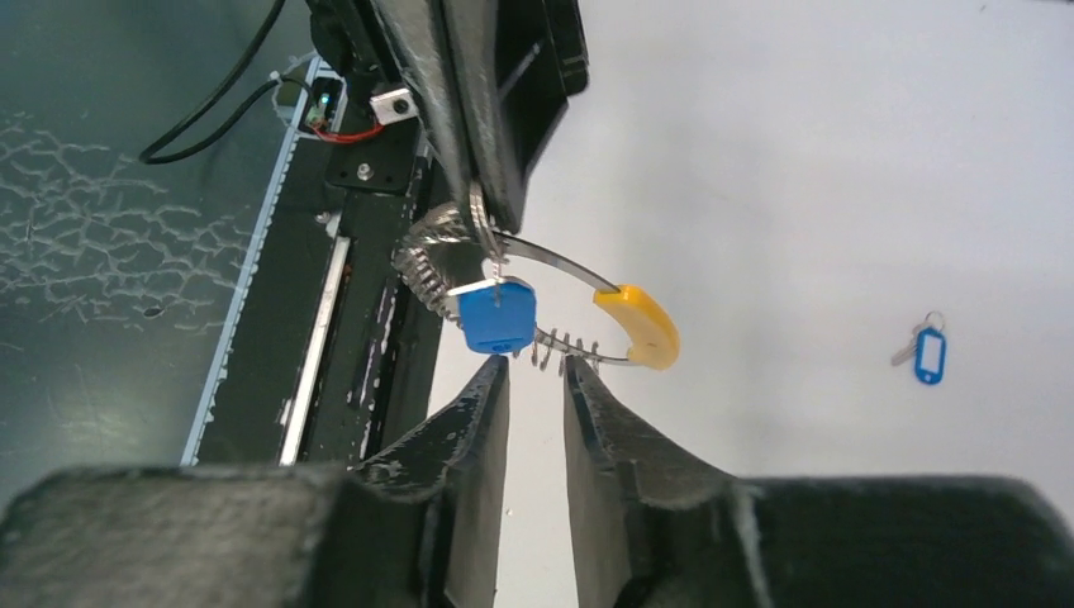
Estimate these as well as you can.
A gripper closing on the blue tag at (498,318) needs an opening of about 23 mm.
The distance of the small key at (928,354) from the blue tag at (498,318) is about 437 mm.
